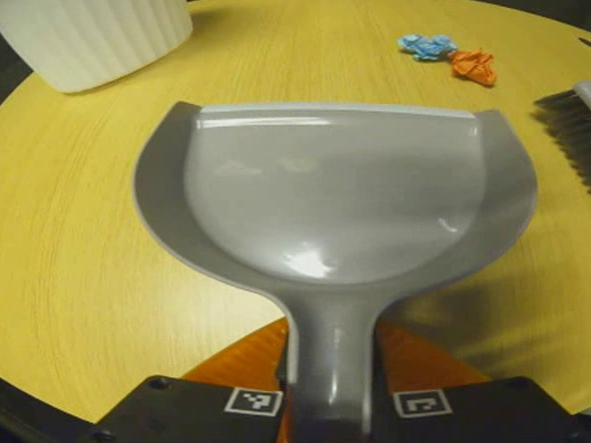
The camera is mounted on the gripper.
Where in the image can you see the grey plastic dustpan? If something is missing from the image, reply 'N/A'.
(334,193)
